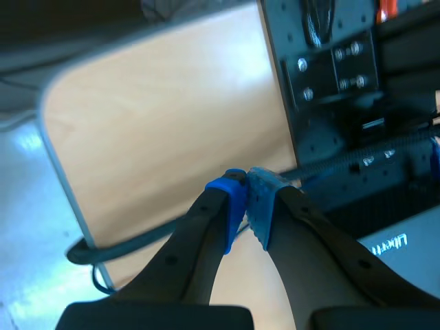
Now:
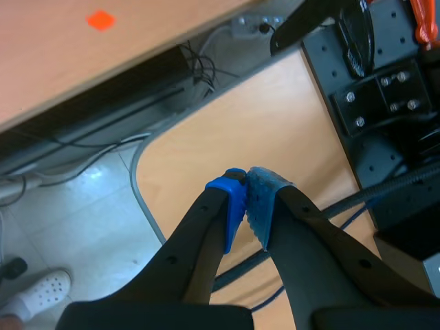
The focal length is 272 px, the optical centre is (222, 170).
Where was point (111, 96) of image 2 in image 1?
[44, 27]
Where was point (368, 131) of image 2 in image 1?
[315, 107]
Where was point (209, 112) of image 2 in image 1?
[144, 51]
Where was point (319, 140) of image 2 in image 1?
[263, 108]
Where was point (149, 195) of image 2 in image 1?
[58, 136]
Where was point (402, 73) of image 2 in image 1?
[356, 46]
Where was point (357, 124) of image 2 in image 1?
[305, 96]
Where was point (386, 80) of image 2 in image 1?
[339, 52]
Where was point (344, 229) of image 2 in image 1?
hidden
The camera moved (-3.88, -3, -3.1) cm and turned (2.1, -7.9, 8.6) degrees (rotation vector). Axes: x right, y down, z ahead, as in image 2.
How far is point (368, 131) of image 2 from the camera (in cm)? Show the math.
In image 1: (315, 107)
Lens distortion: small
Without the rotation = (315, 107) rotated by (-2.1, 7.9, -8.6) degrees = (347, 97)
Shift in y = 97 - 131 = -34 px
Pixels from centre = 97 - 170 = -73 px
Depth = (focal length × move down - pixels from centre × move ahead) / shift = (272 × (-3) - (-73) × (-3.1)) / (-34) = (-816 - 226.3) / (-34) = -1042.3 / (-34) = 30.7 cm
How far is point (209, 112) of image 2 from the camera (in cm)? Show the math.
In image 1: (144, 51)
Lens distortion: small
Without the rotation = (144, 51) rotated by (-2.1, 7.9, -8.6) degrees = (169, 76)
Shift in x = 169 - 209 = -40 px
Pixels from centre = 169 - 222 = -53 px
Depth = (focal length × move right - pixels from centre × move ahead) / shift = (272 × (-3.88) - (-53) × (-3.1)) / (-40) = (-1055.36 - 164.3) / (-40) = -1219.66 / (-40) = 30.5 cm
